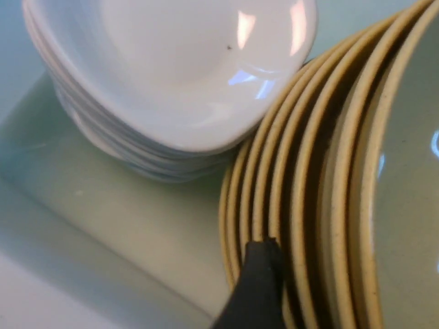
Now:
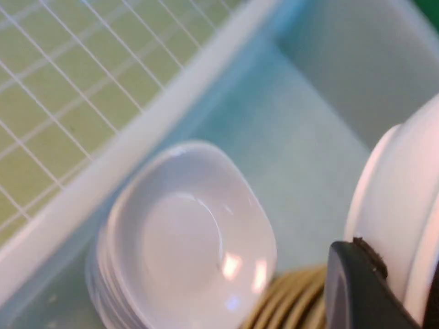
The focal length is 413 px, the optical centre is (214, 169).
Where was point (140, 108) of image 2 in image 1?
out of view
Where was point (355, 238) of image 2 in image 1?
on the gripper
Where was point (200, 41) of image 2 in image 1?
out of view
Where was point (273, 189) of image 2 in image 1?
out of view
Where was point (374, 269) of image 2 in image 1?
on the gripper
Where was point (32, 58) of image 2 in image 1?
out of view
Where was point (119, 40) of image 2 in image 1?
out of view
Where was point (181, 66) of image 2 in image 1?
out of view
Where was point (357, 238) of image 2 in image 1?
on the gripper
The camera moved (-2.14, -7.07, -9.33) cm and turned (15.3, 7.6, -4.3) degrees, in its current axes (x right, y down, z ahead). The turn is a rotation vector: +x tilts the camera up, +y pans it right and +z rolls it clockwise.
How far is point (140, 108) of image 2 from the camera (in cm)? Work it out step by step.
In image 1: out of view, so can't triangulate
Estimated depth ≈ 44.2 cm
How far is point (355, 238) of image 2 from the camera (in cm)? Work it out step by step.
In image 1: it moves with the camera, so can't triangulate
Estimated depth ≈ 11.7 cm
